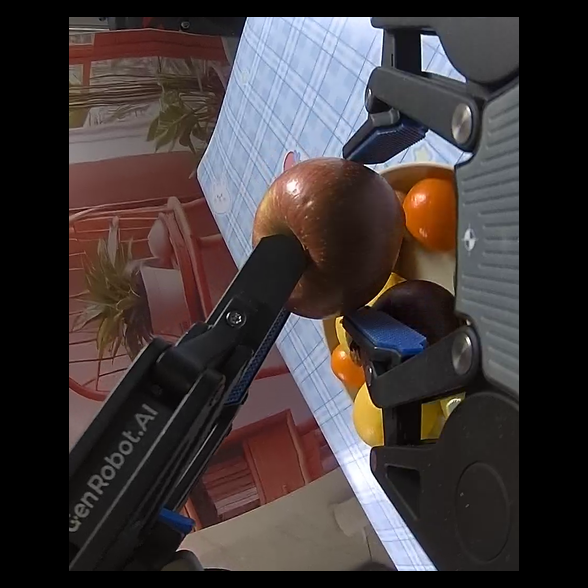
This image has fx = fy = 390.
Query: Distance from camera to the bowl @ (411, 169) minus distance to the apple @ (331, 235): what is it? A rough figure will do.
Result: around 85 mm
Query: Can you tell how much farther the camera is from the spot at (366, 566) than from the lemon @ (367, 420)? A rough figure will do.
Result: around 1027 mm
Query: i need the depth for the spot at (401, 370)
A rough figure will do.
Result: around 84 mm
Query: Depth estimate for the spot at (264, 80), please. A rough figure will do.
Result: around 351 mm
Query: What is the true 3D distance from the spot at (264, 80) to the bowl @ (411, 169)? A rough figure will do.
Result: around 224 mm
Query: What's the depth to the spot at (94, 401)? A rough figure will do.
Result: around 688 mm
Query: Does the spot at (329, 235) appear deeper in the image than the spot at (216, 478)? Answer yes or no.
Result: no
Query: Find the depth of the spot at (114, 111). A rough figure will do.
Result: around 779 mm
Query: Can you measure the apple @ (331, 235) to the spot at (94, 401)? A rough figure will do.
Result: around 734 mm
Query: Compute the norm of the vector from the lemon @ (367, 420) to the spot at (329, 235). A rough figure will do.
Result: around 164 mm
